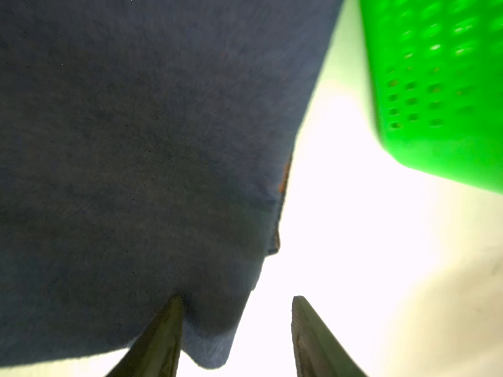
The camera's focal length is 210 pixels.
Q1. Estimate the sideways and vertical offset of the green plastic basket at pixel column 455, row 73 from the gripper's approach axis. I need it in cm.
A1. 9.4 centimeters right; 8.8 centimeters up

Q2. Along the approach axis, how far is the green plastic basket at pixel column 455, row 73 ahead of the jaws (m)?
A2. 0.038 meters

